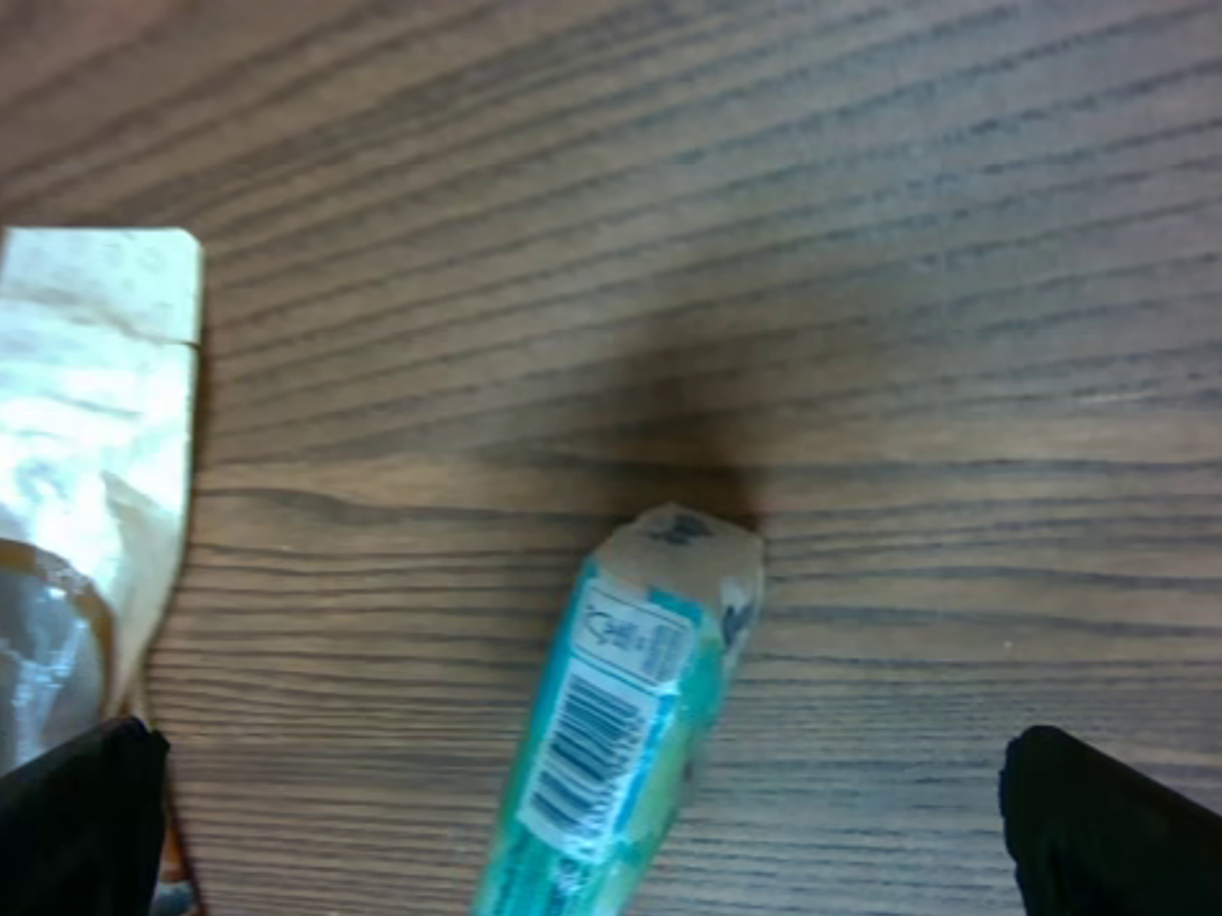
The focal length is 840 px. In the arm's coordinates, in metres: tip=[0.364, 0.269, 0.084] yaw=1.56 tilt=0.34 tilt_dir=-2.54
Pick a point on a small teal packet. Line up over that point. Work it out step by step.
Small teal packet: at (667, 593)
Going straight down, the gripper lands at: (648, 657)
Error right in the image ≈ 0.003 m
Error up in the image ≈ 0.010 m
Image right, in the arm's axes = (cos(yaw), sin(yaw)) = (cos(1.56), sin(1.56)) = (0.011, 1.000)
Image up, in the arm's axes = (-sin(yaw), cos(yaw)) = (-1.000, 0.011)
Move = error right · image right + error up · image up = 0.003 · (0.011, 1.000) + 0.010 · (-1.000, 0.011) = (-0.010, 0.003) m
Goal = tip + move = (0.364, 0.269) + (-0.010, 0.003) = (0.354, 0.272) m
Distance to move = √((-0.010)² + 0.003²) = 0.010 m
Lined up already (within 0.02 m)? 0.010 < 0.02, so yes
